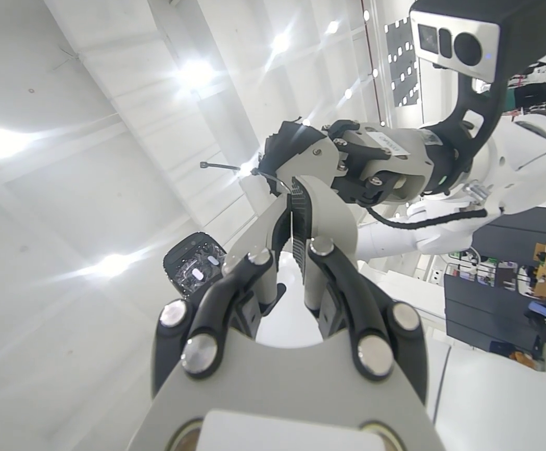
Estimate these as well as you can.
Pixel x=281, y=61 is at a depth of 3.25 m.
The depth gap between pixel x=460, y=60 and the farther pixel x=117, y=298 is 2.69 m.
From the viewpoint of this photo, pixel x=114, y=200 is 2.49 m away.
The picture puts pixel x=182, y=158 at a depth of 2.60 m.
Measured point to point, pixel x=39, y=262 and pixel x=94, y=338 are 0.98 m apart.
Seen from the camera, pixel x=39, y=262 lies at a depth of 2.26 m.
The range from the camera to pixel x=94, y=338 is 2.74 m.
